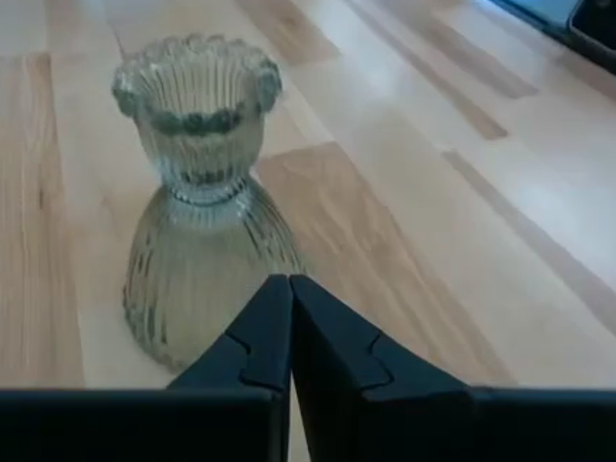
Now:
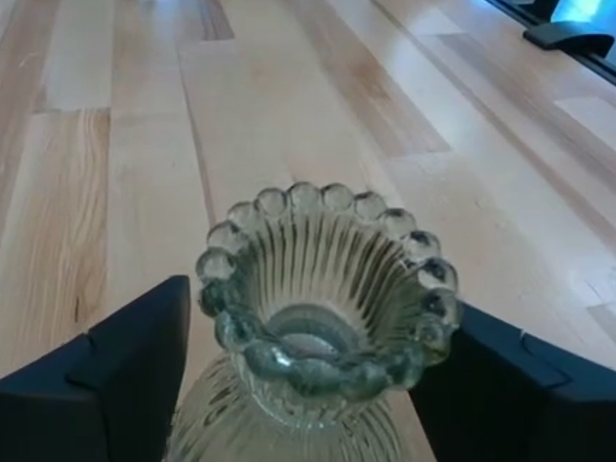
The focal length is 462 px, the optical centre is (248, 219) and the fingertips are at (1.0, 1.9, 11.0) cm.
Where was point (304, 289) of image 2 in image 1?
[190, 104]
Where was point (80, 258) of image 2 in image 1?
[38, 164]
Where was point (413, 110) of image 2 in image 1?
[314, 29]
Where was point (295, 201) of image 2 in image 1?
[170, 49]
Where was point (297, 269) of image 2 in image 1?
[182, 94]
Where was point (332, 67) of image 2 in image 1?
[247, 5]
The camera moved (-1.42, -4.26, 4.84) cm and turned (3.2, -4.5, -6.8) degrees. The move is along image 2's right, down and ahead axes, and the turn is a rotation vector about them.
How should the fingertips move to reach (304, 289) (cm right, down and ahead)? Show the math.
Same point in image 1: (190, 104)
Lens distortion: small
Without the rotation = (190, 104) rotated by (-3.2, 4.5, 6.8) degrees = (239, 128)
Disparity in y = 128 − 289 = -161 px
Pixels from centre = 128 − 219 = -91 px
Depth = (focal length × move down − pixels from centre × move ahead) ÷ disparity = (462 × (-4.26) − (-91) × 4.84) ÷ (-161) = (-1968.12 − (-440.44)) ÷ (-161) = -1527.68 ÷ (-161) = 9.5 cm
Right of the camera = (x − centre x) × depth ÷ focal length = (304 − 248) × 9.5 ÷ 462 = 1.2 cm
Down from the camera = (y − centre y) × depth ÷ focal length = (289 − 219) × 9.5 ÷ 462 = 1.4 cm
From the fingertips = (right, down, depth) − fingertips = (1.2, 1.4, 9.5) − (1.0, 1.9, 11.0) = (0.2, -0.5, -1.5) cm
Would the fingertips close on that exact spot? yes
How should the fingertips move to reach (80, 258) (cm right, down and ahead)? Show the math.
Same point in image 1: (38, 164)
Lens distortion: small
Without the rotation = (38, 164) rotated by (-3.2, 4.5, 6.8) degrees = (88, 170)
Disparity in y = 170 − 258 = -88 px
Pixels from centre = 170 − 219 = -49 px
Depth = (focal length × move down − pixels from centre × move ahead) ÷ disparity = (462 × (-4.26) − (-49) × 4.84) ÷ (-88) = (-1968.12 − (-237.16)) ÷ (-88) = -1730.96 ÷ (-88) = 19.7 cm
Right of the camera = (x − centre x) × depth ÷ focal length = (80 − 248) × 19.7 ÷ 462 = -7.2 cm
Down from the camera = (y − centre y) × depth ÷ focal length = (258 − 219) × 19.7 ÷ 462 = 1.7 cm
From the fingertips = (right, down, depth) − fingertips = (-7.2, 1.7, 19.7) − (1.0, 1.9, 11.0) = (-8.2, -0.2, 8.7) cm
Would the fingertips close on that exact spot? no
